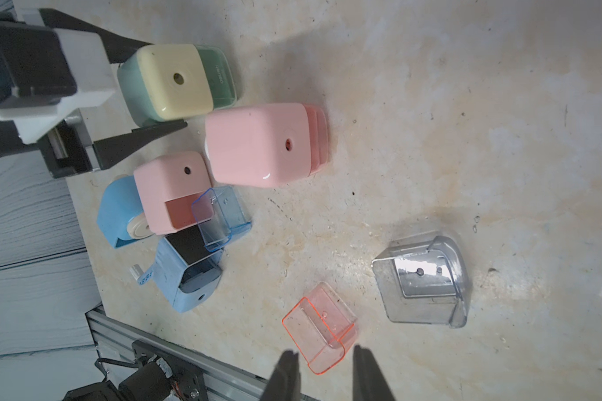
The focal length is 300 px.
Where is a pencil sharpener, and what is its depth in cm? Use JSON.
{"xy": [177, 82], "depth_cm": 23.7}
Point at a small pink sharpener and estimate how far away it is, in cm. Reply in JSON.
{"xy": [265, 143], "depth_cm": 19.5}
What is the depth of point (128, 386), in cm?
44.7
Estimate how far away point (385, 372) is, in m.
0.283
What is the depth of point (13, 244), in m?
0.576
